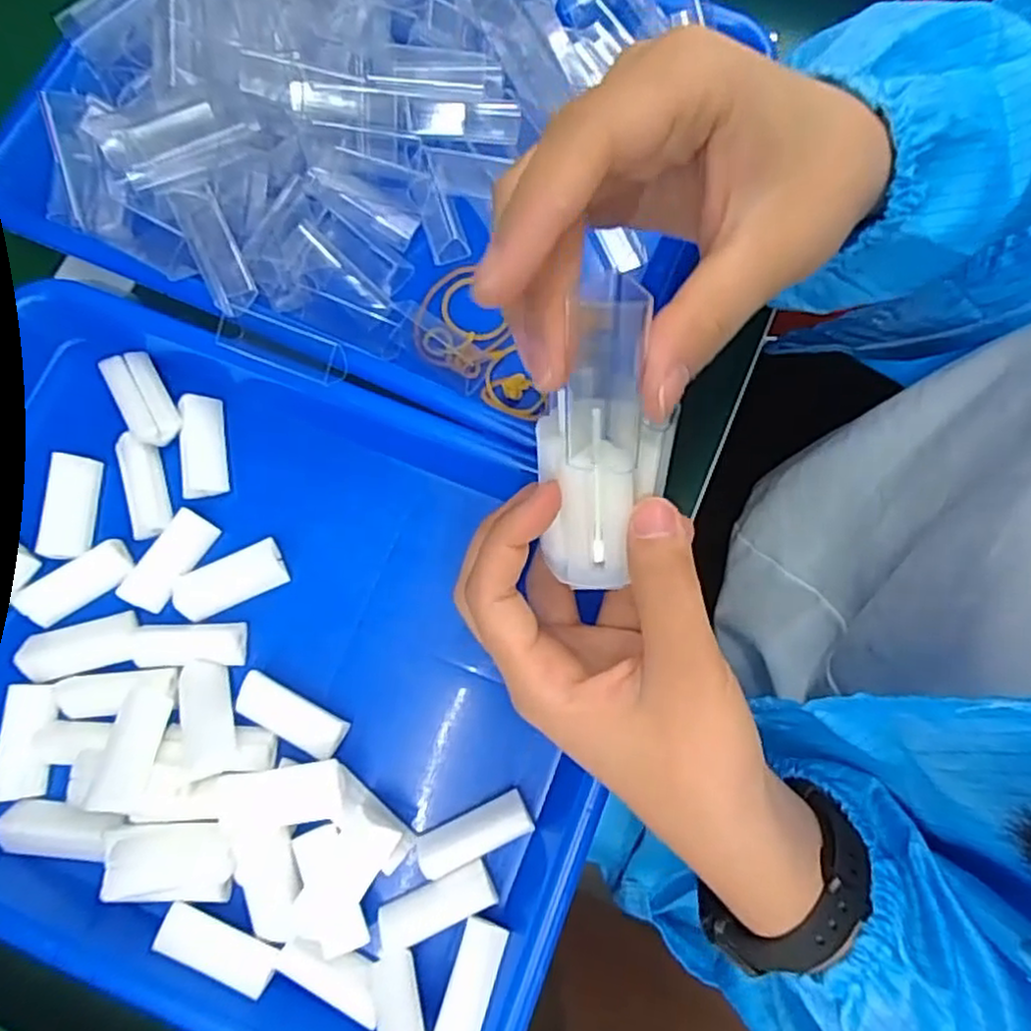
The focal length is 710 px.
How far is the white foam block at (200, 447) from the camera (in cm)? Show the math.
Edge pixels: (200, 395), (206, 498)
Physical size ≈ 4.7 cm
Size in the image = sqrt((206 - 200)^2 + (498 - 395)^2) = 103 px
Depth = focal length * physical size / size in the image = 710 * 4.7 / 103 = 32.4 cm
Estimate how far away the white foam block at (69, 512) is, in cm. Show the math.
Edge pixels: (77, 455), (59, 560)
Physical size ≈ 4.7 cm
Size in the image = sqrt((77 - 59)^2 + (560 - 455)^2) = 107 px
Depth = focal length * physical size / size in the image = 710 * 4.7 / 107 = 31.2 cm
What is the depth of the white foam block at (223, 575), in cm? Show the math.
Edge pixels: (173, 606), (282, 557)
Physical size ≈ 5.3 cm
Size in the image = sqrt((282 - 173)^2 + (606 - 557)^2) = 120 px
Depth = focal length * physical size / size in the image = 710 * 5.3 / 120 = 31.4 cm
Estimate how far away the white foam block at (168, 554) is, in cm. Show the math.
Edge pixels: (202, 518), (133, 607)
Physical size ≈ 4.9 cm
Size in the image = sqrt((202 - 133)^2 + (607 - 518)^2) = 113 px
Depth = focal length * physical size / size in the image = 710 * 4.9 / 113 = 30.8 cm
